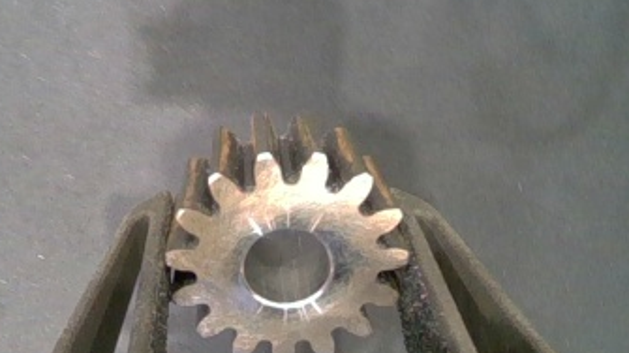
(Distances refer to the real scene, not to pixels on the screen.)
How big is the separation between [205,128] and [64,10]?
0.181ft

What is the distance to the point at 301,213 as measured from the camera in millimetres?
100

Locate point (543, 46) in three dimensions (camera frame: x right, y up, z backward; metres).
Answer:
(0.068, 0.039, -0.203)

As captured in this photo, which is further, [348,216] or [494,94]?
[494,94]

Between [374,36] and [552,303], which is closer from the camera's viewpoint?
[374,36]

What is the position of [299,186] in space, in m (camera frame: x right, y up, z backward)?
(-0.003, -0.002, -0.099)

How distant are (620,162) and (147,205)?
166 millimetres

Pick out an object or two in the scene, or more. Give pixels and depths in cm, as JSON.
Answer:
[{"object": "smaller gear", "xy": [286, 258], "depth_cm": 10.7}]

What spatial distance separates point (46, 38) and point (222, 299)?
0.119 metres

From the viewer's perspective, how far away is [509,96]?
205 mm

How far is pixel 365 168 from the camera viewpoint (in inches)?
4.11

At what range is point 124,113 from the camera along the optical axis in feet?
0.622

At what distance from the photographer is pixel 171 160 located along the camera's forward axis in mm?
195

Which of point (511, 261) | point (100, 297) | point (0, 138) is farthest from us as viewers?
point (511, 261)

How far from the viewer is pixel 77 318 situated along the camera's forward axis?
0.085 m

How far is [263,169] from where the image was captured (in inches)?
3.86

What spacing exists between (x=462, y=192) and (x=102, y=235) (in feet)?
0.396

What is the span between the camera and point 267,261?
10.7 cm
